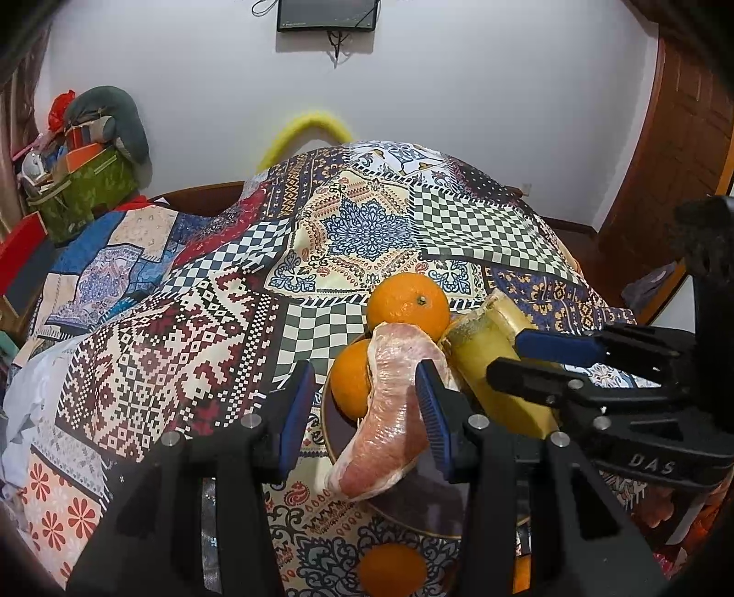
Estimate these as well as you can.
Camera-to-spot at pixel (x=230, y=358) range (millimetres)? 193 millimetres or so.
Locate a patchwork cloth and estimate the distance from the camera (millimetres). (x=367, y=221), 386 millimetres
